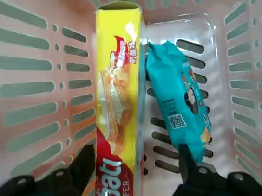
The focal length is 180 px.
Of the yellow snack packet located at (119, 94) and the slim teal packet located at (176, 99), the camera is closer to the yellow snack packet.
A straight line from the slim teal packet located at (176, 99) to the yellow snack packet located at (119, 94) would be 0.066 m long.
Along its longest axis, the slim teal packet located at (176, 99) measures 0.125 m.
